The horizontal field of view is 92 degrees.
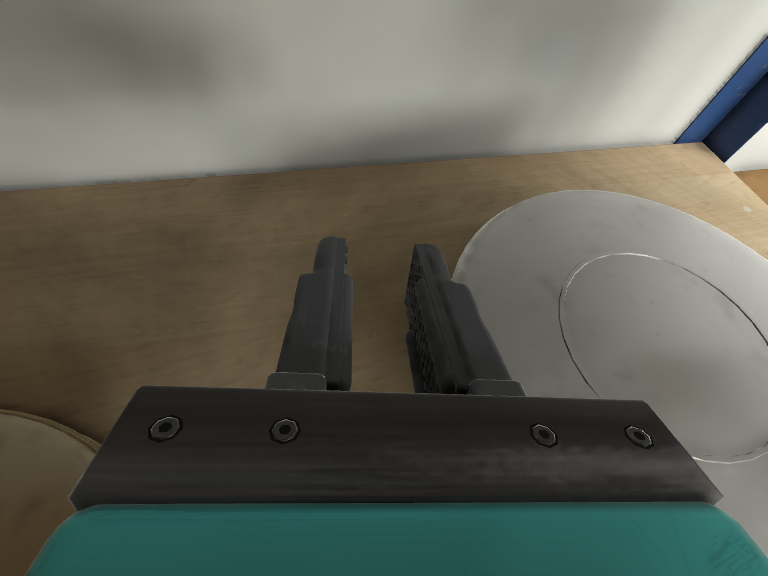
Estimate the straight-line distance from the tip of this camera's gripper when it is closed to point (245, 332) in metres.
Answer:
0.122

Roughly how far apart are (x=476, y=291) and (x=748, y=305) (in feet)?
0.518

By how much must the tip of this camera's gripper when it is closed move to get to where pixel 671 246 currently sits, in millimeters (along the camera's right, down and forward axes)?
(180, -18, 76)

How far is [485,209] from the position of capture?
12.45 inches

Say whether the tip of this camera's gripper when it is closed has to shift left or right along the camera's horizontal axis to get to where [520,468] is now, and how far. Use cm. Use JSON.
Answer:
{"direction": "right", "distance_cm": 2.4}

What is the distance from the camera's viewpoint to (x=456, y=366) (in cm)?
9.0

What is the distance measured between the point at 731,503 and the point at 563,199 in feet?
0.568

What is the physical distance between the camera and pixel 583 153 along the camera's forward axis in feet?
1.226

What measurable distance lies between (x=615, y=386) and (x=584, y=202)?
0.124 meters

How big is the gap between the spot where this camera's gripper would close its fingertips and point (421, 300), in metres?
0.042

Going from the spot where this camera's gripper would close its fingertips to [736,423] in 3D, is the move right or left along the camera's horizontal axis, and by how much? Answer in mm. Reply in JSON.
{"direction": "right", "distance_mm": 165}

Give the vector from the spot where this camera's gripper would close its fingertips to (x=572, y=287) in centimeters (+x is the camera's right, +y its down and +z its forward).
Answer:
(10.6, 0.7, 5.1)

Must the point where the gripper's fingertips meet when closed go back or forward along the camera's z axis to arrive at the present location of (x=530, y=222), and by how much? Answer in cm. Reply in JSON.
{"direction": "forward", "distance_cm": 7.5}

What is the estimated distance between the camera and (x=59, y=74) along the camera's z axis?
0.227 metres

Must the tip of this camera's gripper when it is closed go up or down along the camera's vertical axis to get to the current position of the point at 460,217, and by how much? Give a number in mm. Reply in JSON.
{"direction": "up", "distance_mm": 51}

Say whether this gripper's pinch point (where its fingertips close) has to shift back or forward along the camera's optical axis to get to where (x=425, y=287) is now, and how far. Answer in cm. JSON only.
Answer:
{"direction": "back", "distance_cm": 3.3}

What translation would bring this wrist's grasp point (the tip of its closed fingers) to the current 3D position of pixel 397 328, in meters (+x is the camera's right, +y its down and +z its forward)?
(0.012, 0.034, 0.094)

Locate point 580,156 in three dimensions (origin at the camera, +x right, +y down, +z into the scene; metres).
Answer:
(0.195, -0.131, 0.370)

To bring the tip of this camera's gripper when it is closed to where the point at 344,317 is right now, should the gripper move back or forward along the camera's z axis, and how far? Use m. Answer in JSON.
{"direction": "back", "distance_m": 0.051}

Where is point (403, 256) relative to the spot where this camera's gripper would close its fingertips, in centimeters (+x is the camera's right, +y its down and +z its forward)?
(1.8, -1.7, 12.7)
